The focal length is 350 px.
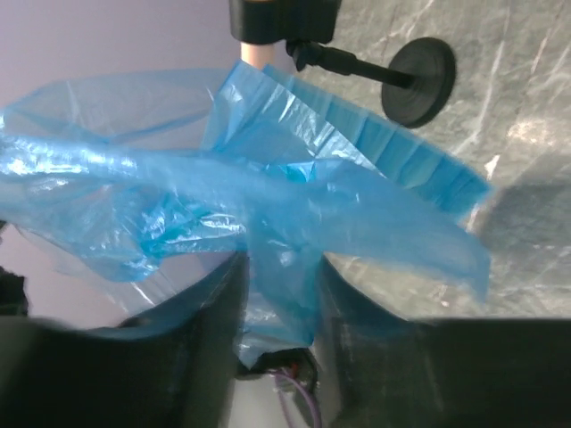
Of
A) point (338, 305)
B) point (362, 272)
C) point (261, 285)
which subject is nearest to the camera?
point (338, 305)

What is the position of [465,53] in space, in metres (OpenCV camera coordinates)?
(0.193, -0.178, 0.388)

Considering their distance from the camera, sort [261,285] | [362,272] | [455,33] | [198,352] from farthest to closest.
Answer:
[362,272] → [455,33] → [261,285] → [198,352]

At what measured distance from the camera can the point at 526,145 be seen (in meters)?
0.329

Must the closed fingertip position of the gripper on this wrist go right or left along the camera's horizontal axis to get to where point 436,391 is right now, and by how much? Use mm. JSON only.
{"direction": "right", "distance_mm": 18}

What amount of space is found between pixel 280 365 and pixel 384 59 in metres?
0.574

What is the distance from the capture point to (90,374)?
3.7cm

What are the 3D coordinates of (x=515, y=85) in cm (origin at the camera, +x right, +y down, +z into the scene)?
(21.8, -12.4, 33.9)

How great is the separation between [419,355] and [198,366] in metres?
0.047

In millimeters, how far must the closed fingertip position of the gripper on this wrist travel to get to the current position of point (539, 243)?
286

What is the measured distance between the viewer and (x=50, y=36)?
58.6cm

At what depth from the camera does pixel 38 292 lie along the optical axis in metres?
0.663

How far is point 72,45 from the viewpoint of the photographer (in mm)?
604

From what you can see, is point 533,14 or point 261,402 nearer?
point 533,14

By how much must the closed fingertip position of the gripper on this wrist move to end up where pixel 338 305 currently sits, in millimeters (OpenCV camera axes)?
(17, 5, -62)

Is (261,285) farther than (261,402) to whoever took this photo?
No

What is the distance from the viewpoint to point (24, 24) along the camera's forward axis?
22.33 inches

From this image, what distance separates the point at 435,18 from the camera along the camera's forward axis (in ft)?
1.392

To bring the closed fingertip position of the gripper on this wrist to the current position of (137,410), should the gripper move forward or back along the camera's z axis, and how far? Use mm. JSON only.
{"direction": "back", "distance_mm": 101}

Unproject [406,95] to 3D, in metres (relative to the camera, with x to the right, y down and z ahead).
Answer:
(0.144, -0.147, 0.441)

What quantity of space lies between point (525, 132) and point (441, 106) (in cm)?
10.5

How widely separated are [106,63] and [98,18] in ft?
0.241

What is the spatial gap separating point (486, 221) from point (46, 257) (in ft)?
2.393

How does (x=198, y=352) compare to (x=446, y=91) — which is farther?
(x=446, y=91)

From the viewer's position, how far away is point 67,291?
686 mm

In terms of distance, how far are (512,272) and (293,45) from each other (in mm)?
308

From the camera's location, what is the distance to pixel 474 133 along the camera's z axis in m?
0.377
